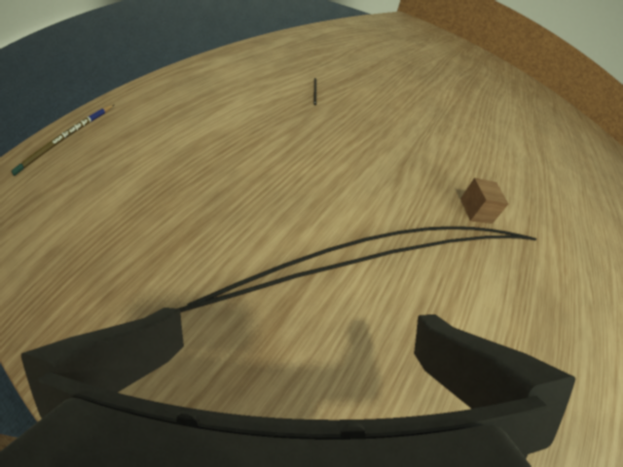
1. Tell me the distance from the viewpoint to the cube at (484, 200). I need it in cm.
25.0 cm
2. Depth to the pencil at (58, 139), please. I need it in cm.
23.6 cm
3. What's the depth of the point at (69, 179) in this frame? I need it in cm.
21.5 cm
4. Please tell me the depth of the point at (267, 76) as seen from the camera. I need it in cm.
37.2 cm
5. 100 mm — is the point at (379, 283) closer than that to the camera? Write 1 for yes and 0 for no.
0
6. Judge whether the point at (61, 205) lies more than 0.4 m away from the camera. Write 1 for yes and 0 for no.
0
